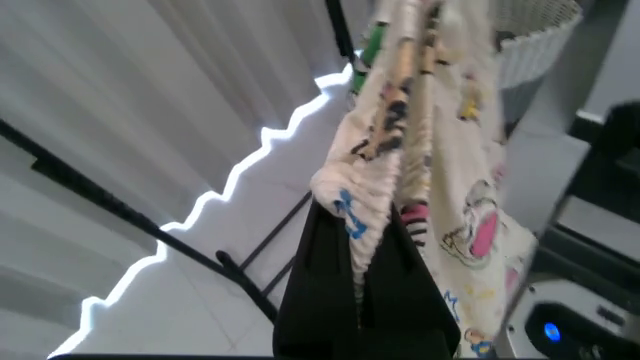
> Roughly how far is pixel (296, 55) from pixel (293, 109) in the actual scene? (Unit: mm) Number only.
239
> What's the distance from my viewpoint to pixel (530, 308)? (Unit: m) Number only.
0.415
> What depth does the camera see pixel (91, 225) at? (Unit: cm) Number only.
110.8
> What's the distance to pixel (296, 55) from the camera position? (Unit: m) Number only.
1.355
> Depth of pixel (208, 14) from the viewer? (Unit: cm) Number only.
108.0
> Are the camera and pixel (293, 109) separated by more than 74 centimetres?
Yes
